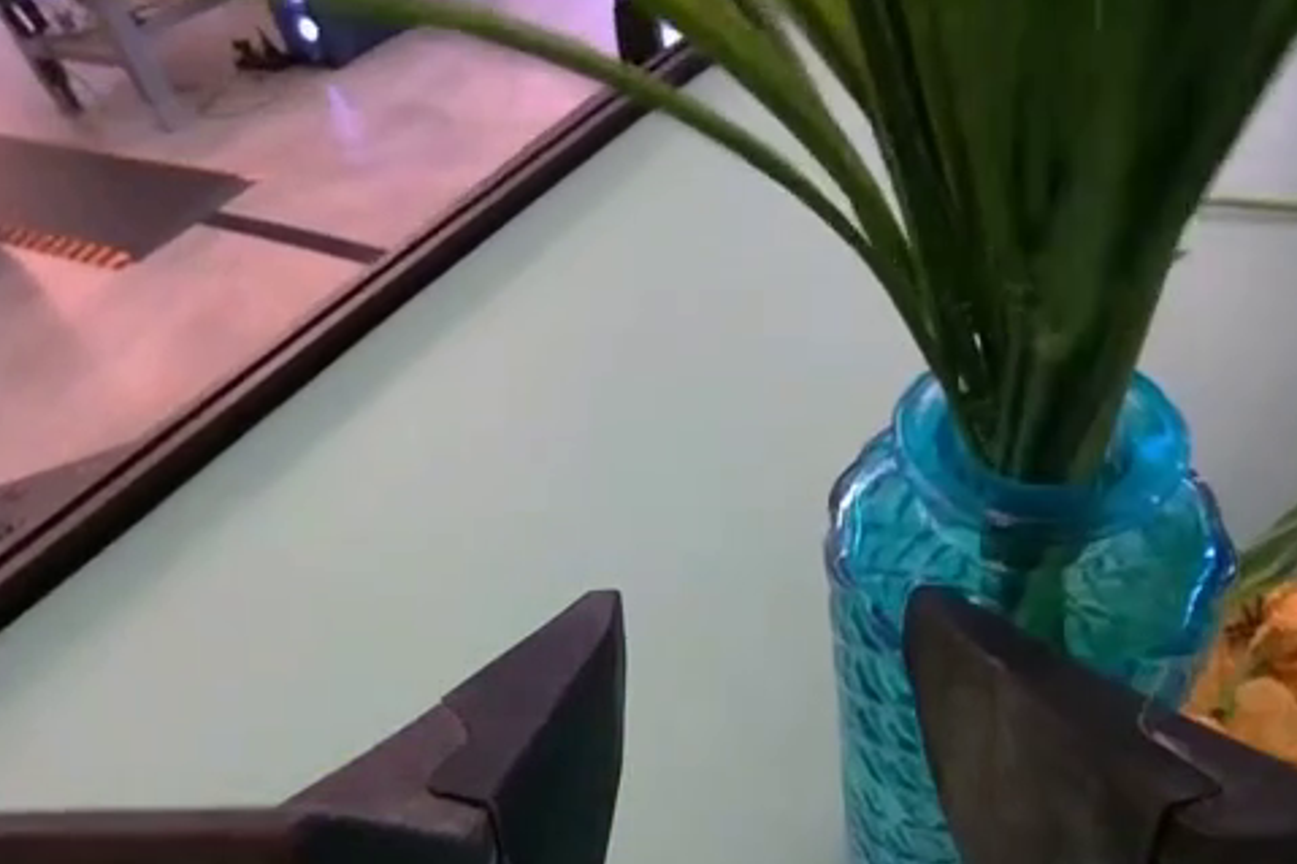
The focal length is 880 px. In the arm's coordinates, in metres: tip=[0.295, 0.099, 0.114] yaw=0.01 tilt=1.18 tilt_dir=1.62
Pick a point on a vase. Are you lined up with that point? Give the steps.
Vase: at (1100, 559)
Going straight down, the gripper lands: below the picture
Gap right in the picture ≈ 0.044 m
Gap up in the picture ≈ 0.010 m
Picture right, in the arm's axes = (cos(yaw), sin(yaw)) = (cos(0.01), sin(0.01)) = (1.000, 0.010)
Picture up, in the arm's axes = (-sin(yaw), cos(yaw)) = (-0.010, 1.000)
Move = gap right · picture right + gap up · picture up = 0.044 · (1.000, 0.010) + 0.010 · (-0.010, 1.000) = (0.044, 0.010) m
New position = tip + move = (0.295, 0.099) + (0.044, 0.010) = (0.339, 0.109) m
Length of the move = √(0.044² + 0.010²) = 0.045 m
Lined up (within 0.02 m)? 0.045 ≥ 0.02, so no
